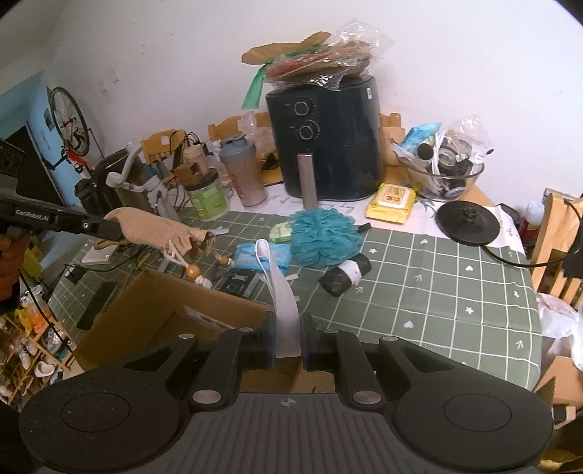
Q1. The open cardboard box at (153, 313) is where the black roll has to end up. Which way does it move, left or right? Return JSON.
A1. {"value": "left"}

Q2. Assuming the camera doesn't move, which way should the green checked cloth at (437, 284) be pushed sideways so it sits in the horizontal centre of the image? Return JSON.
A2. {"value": "left"}

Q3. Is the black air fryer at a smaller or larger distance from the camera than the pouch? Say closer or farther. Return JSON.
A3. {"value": "farther"}

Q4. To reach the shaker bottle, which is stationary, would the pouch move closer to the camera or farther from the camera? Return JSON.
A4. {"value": "farther"}

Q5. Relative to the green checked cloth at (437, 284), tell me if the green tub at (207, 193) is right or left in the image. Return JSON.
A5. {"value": "left"}

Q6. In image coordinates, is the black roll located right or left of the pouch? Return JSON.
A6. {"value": "right"}

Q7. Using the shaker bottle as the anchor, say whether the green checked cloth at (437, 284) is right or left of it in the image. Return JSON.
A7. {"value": "right"}

